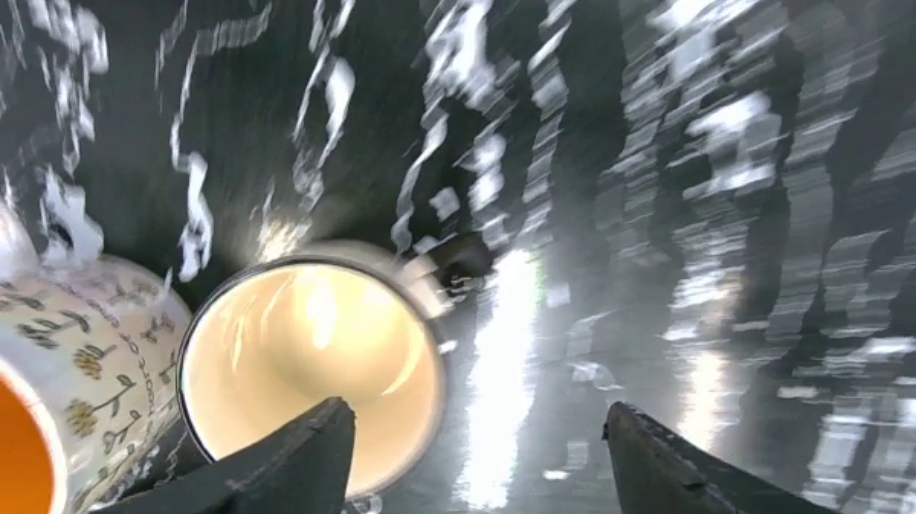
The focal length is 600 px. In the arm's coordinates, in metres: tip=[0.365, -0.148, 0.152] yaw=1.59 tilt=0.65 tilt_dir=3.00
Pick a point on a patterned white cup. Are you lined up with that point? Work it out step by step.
Patterned white cup: at (93, 331)
Spot straight below the gripper: (449, 312)
Gap right in the image ~ -0.123 m
Gap up in the image ~ 0.008 m (measured parallel to the ground, though from here the point appears below the landing spot)
Image right, in the arm's axes = (cos(yaw), sin(yaw)) = (cos(1.59), sin(1.59)) = (-0.019, 1.000)
Image up, in the arm's axes = (-sin(yaw), cos(yaw)) = (-1.000, -0.019)
Move = gap right * image right + gap up * image up = -0.123 * (-0.019, 1.000) + 0.008 * (-1.000, -0.019) = (-0.006, -0.123) m
Goal = tip + move = (0.365, -0.148) + (-0.006, -0.123) = (0.359, -0.271) m
Distance to move = sqrt((-0.006)**2 + (-0.123)**2) = 0.123 m
Lined up (within 0.02 m)? 0.123 >= 0.02, so no
